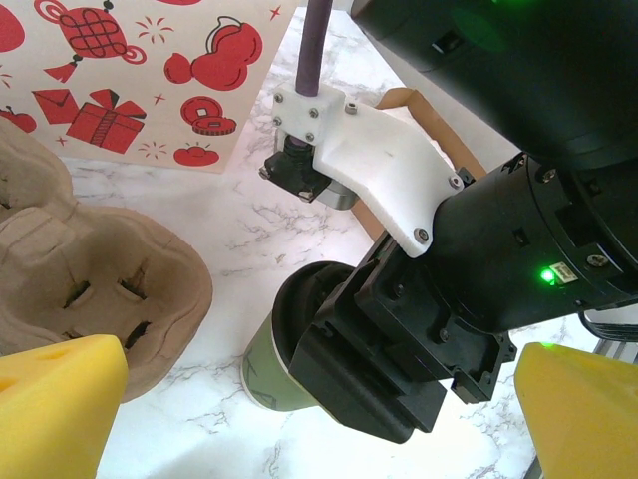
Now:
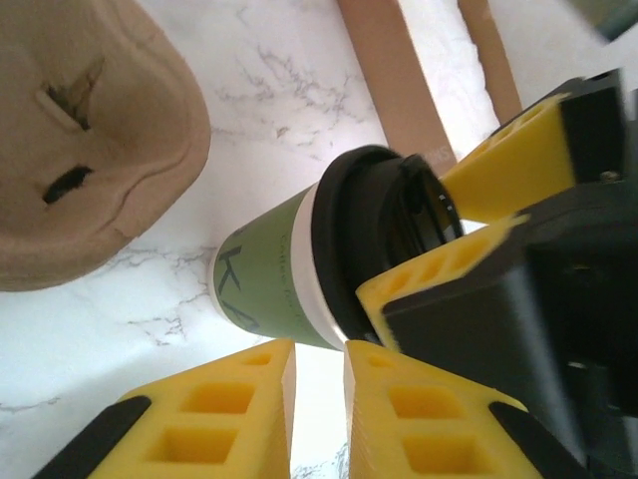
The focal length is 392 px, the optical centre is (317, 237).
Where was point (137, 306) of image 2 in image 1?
[192, 408]
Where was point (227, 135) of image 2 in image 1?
[239, 272]
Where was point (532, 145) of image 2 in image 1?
hidden
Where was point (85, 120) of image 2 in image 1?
[143, 293]
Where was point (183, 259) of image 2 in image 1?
[220, 368]
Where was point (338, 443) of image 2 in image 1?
out of view
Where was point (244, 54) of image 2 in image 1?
[243, 213]
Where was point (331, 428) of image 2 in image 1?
out of view
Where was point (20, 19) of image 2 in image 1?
[105, 251]
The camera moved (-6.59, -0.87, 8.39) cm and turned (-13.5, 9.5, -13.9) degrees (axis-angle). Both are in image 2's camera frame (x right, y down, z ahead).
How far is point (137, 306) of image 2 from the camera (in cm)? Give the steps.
Same point in image 1: (192, 408)
Lens distortion: small
Corrected for the turn = (192, 408) rotated by (13.5, -9.5, 13.9) degrees = (99, 274)
Disparity in x = 99 - 137 = -38 px
Pixels from centre = 99 - 317 = -218 px
Depth = (focal length × move right - pixels from centre × move ahead) / disparity = (392 × (-6.59) - (-218) × 8.39) / (-38) = (-2583.28 - (-1829.02)) / (-38) = -754.26 / (-38) = 19.8 cm
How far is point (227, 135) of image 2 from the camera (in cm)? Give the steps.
Same point in image 1: (239, 272)
Lens distortion: small
Corrected for the turn = (239, 272) rotated by (13.5, -9.5, 13.9) degrees = (172, 150)
Disparity in x = 172 - 227 = -55 px
Pixels from centre = 172 - 317 = -145 px
Depth = (focal length × move right - pixels from centre × move ahead) / disparity = (392 × (-6.59) - (-145) × 8.39) / (-55) = (-2583.28 - (-1216.55)) / (-55) = -1366.73 / (-55) = 24.8 cm
